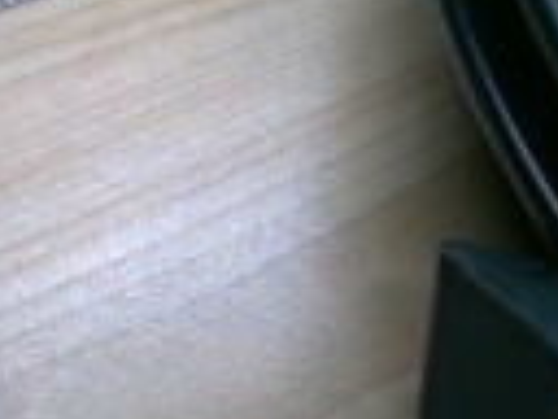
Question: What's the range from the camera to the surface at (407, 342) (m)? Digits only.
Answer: 0.12

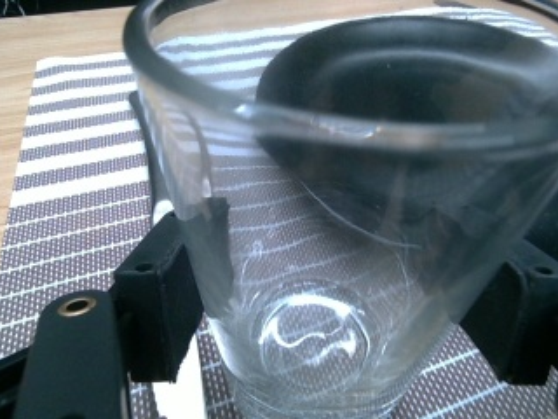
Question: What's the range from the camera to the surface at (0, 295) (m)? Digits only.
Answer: 0.15

